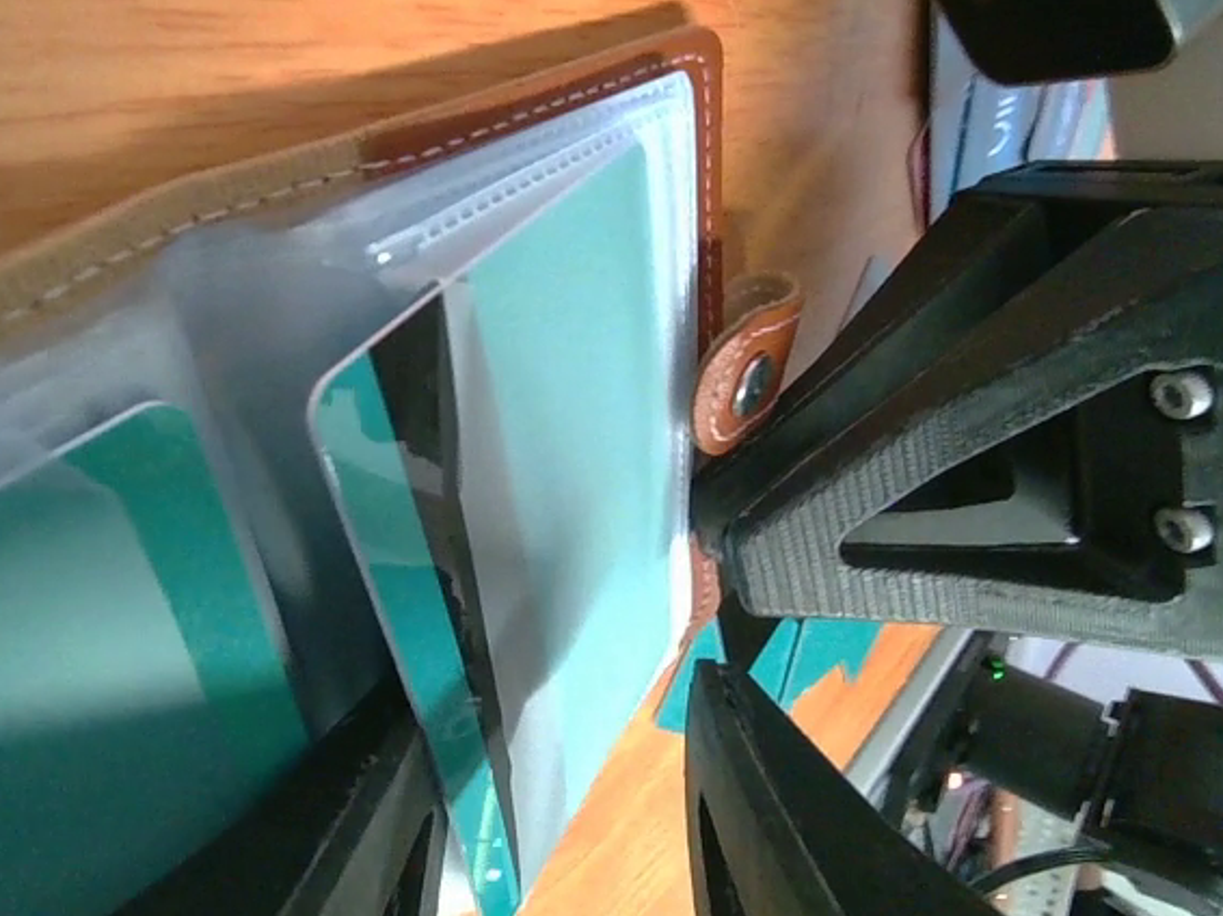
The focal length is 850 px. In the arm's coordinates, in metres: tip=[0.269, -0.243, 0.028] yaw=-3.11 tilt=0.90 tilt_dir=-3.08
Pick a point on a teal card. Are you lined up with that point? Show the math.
Teal card: pixel (85, 705)
Where the gripper would land if lowered vertically: (531, 686)
Error right in the picture ≈ -0.044 m
Error up in the picture ≈ 0.028 m (measured parallel to the ground, though from here the point appears below the landing spot)
Picture right, in the arm's axes = (cos(yaw), sin(yaw)) = (cos(-3.11), sin(-3.11)) = (-1.000, -0.032)
Picture up, in the arm's axes = (-sin(yaw), cos(yaw)) = (0.032, -1.000)
Move = error right · picture right + error up · picture up = -0.044 · (-1.000, -0.032) + 0.028 · (0.032, -1.000) = (0.045, -0.027) m
Goal = tip + move = (0.269, -0.243) + (0.045, -0.027) = (0.314, -0.270) m
Distance to move = √(0.045² + (-0.027)²) = 0.052 m
Lined up (within 0.02 m)? 0.052 ≥ 0.02, so no
